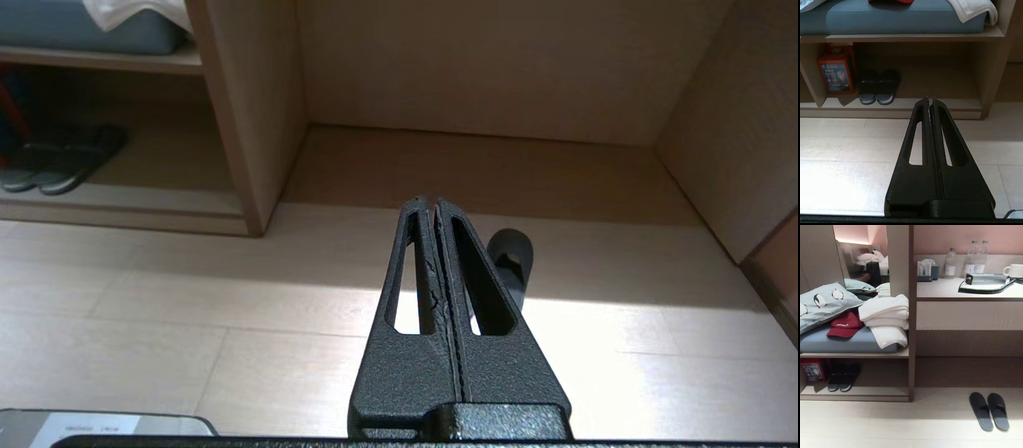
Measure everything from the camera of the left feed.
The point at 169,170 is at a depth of 40.8in.
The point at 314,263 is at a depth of 36.8in.
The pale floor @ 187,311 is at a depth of 32.7in.
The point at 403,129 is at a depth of 52.9in.
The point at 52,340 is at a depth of 30.4in.
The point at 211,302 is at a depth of 33.4in.
